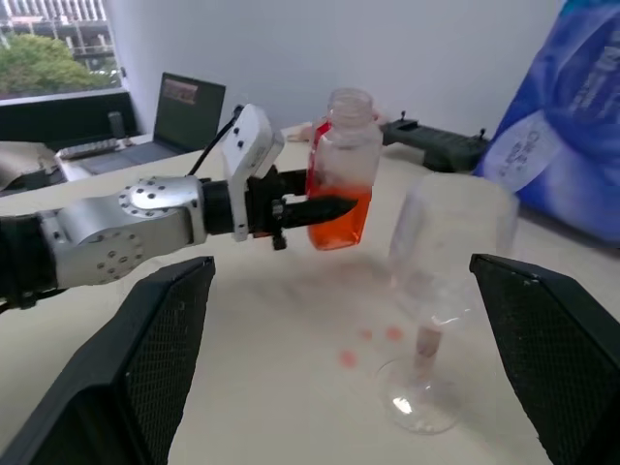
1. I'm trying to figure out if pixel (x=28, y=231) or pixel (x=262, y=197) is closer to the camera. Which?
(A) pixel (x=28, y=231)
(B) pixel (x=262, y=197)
(A)
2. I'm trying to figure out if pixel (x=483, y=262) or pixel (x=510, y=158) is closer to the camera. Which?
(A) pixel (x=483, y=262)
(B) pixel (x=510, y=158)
(A)
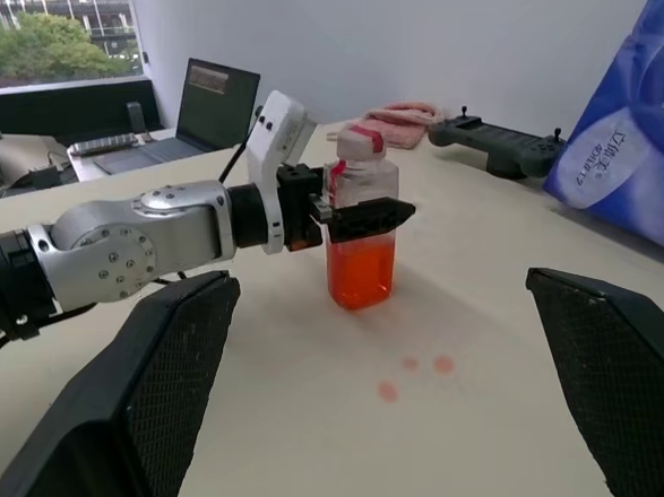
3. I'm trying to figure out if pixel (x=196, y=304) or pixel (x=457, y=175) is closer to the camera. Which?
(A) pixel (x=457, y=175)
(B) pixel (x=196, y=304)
(B)
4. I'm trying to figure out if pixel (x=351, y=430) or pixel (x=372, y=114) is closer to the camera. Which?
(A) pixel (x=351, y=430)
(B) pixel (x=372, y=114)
(A)
